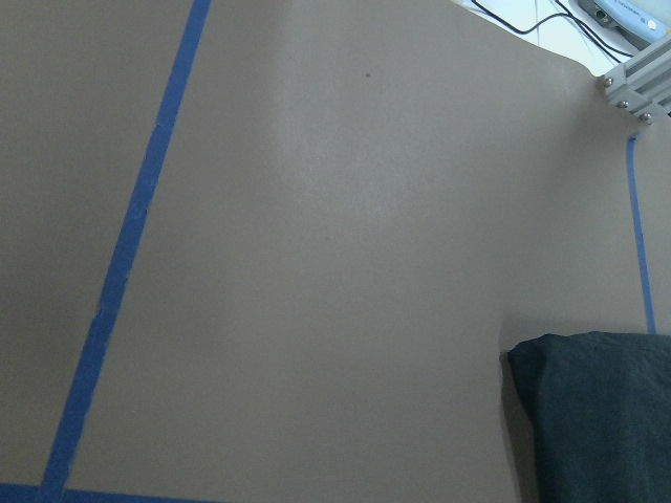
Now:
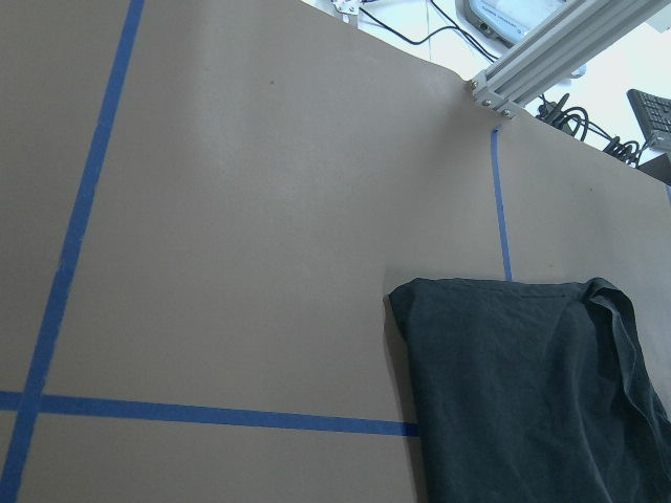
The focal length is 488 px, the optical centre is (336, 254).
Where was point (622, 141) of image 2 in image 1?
out of view
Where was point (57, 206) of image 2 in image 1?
[99, 232]
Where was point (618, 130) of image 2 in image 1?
out of view
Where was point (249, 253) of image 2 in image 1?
[335, 294]
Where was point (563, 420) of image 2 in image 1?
out of view
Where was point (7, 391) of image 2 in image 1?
[20, 484]
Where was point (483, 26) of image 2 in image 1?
[600, 14]
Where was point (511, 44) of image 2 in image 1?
[632, 35]
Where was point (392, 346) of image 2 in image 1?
[511, 421]
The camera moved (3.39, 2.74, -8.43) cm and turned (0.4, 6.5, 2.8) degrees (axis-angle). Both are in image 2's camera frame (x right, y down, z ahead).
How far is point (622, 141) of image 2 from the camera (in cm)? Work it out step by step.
Match in image 1: out of view, so can't triangulate
Depth ~ 99.6 cm
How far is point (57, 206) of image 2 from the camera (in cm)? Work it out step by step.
Match in image 1: (99, 232)
Lens distortion: small
Without the rotation = (99, 232) rotated by (-0.4, -6.5, -2.8) degrees = (26, 248)
Parallax in y = 248 - 206 = 42 px
Pixels from centre = 248 - 254 = -6 px
Depth = (focal length * move down - pixels from centre * move ahead) / parallax = (488 * 2.74 - (-6) * (-8.43)) / 42 = (1337.12 - 50.58) / 42 = 1286.54 / 42 = 30.6 cm
